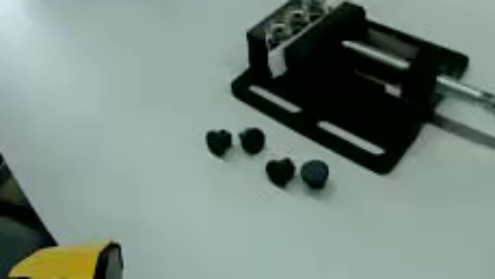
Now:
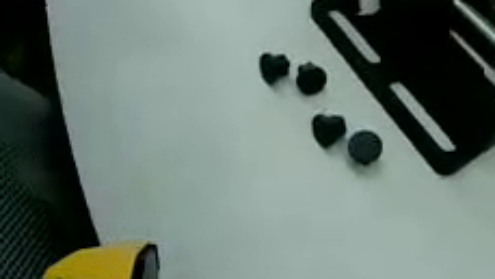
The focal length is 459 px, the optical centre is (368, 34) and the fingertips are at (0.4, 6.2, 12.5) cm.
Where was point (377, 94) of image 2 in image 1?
[308, 134]
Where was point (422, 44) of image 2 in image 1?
[330, 85]
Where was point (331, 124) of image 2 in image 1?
[282, 166]
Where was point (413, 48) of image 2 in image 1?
[325, 91]
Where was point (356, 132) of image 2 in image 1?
[304, 164]
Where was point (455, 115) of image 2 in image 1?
[375, 128]
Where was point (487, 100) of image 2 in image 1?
[397, 108]
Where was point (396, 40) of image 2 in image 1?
[309, 89]
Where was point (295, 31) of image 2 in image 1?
[225, 110]
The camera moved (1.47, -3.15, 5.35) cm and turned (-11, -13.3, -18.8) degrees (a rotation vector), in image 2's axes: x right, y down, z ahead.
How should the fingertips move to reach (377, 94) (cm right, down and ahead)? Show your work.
Match in image 1: (308, 134)
Lens distortion: small
Corrected for the turn = (308, 134) rotated by (11, 13.3, 18.8) degrees = (400, 38)
Shift in y = 38 − 94 = -56 px
Pixels from centre = 38 − 34 = 4 px
Depth = (focal length × move down − pixels from centre × move ahead) / shift = (459 × (-3.15) − 4 × 5.35) / (-56) = (-1445.85 − 21.4) / (-56) = -1467.25 / (-56) = 26.2 cm
Right of the camera = (x − centre x) × depth / focal length = (377 − 368) × 26.2 / 459 = 0.5 cm
Down from the camera = (y − centre y) × depth / focal length = (94 − 34) × 26.2 / 459 = 3.4 cm
Offset = (right, down, depth) − fingertips = (0.5, 3.4, 26.2) − (0.4, 6.2, 12.5) = (0.1, -2.8, 13.7) cm
Between the fingers? no
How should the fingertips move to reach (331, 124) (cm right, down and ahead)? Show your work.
Match in image 1: (282, 166)
Lens distortion: small
Corrected for the turn = (282, 166) rotated by (11, 13.3, 18.8) degrees = (367, 58)
Shift in y = 58 − 124 = -66 px
Pixels from centre = 58 − 34 = 24 px
Depth = (focal length × move down − pixels from centre × move ahead) / shift = (459 × (-3.15) − 24 × 5.35) / (-66) = (-1445.85 − 128.4) / (-66) = -1574.25 / (-66) = 23.9 cm
Right of the camera = (x − centre x) × depth / focal length = (331 − 368) × 23.9 / 459 = -1.9 cm
Down from the camera = (y − centre y) × depth / focal length = (124 − 34) × 23.9 / 459 = 4.7 cm
Offset = (right, down, depth) − fingertips = (-1.9, 4.7, 23.9) − (0.4, 6.2, 12.5) = (-2.3, -1.5, 11.4) cm
Between the fingers? no
